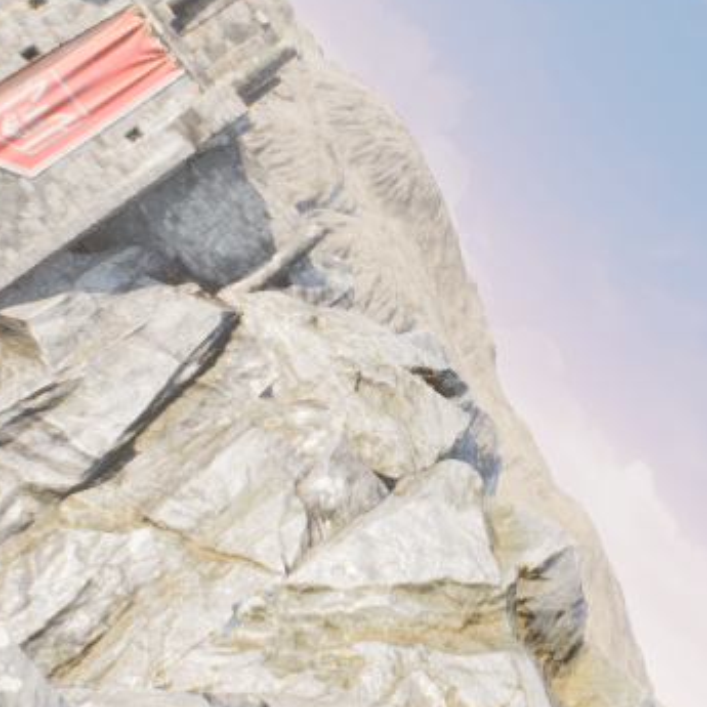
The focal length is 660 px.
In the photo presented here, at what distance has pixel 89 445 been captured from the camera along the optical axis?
89.2 ft

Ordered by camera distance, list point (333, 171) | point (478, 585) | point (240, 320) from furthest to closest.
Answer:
1. point (333, 171)
2. point (240, 320)
3. point (478, 585)

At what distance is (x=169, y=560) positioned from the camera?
22946mm

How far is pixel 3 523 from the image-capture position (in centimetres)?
2559

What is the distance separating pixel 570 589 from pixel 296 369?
1513cm

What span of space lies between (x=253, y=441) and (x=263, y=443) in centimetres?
41

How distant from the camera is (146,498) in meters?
25.6

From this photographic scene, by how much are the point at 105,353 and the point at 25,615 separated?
1117 cm

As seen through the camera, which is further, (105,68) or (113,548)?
(105,68)

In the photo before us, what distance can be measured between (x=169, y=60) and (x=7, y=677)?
24194mm

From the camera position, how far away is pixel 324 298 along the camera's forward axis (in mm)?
35325

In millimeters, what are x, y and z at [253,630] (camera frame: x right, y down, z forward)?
(-2954, 8404, 20782)

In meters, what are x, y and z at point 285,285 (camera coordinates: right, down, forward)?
(-3.36, -3.54, 34.40)

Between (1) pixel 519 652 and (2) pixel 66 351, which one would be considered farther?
(2) pixel 66 351

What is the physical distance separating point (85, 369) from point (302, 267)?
1218cm

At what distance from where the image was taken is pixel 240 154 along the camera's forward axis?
3298cm

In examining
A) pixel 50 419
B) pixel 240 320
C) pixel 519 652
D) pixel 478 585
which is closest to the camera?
pixel 519 652

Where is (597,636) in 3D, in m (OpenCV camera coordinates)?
(25.01, 28.82, 65.47)

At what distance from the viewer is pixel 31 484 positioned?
2631cm

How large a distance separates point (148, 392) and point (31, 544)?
6940 millimetres

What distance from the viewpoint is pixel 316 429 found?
90.4 feet

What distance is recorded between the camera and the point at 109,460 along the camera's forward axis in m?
27.4

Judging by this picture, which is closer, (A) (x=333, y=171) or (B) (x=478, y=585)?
(B) (x=478, y=585)
